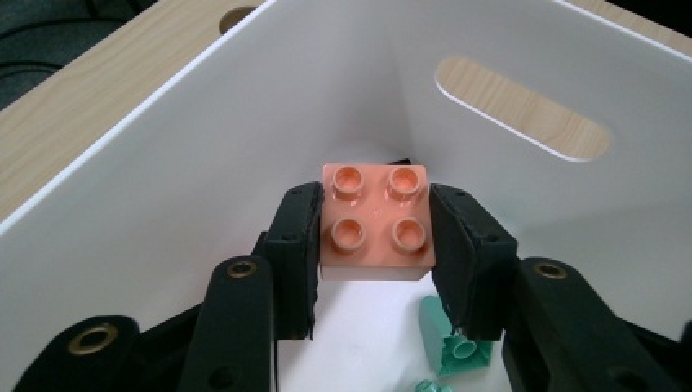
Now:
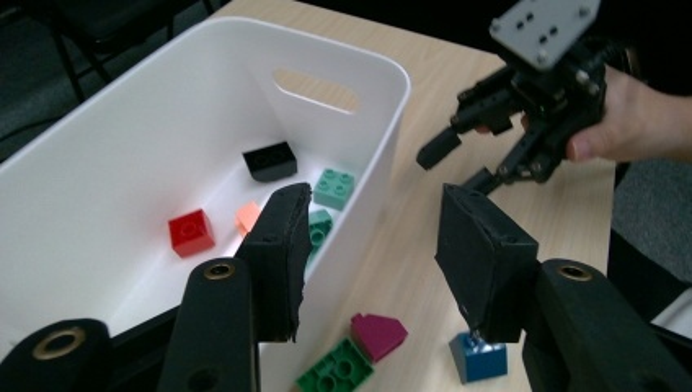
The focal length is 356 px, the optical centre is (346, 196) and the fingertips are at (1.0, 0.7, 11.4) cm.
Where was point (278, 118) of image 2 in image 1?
[411, 126]
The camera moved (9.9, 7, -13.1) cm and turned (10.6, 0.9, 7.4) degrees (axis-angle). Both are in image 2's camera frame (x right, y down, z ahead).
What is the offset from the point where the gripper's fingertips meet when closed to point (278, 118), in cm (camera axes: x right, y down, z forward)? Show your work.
In image 1: (411, 126)
Lens distortion: small
With the camera's turn undone = (411, 126) rotated by (-10.6, -0.9, -7.4) degrees = (399, 185)
Shift in x = 399 − 278 = 121 px
Pixels from centre = 399 − 346 = 53 px
Depth = (focal length × move right − pixels from centre × move ahead) / shift = (356 × 9.9 − 53 × (-13.1)) / 121 = (3524.4 − (-694.3)) / 121 = 4218.7 / 121 = 34.9 cm
Right of the camera = (x − centre x) × depth / focal length = (278 − 346) × 34.9 / 356 = -6.7 cm
Down from the camera = (y − centre y) × depth / focal length = (118 − 196) × 34.9 / 356 = -7.6 cm
From the fingertips = (right, down, depth) − fingertips = (-6.7, -7.6, 34.9) − (1.0, 0.7, 11.4) = (-7.7, -8.3, 23.5) cm
Is that point where the fingertips would close? no
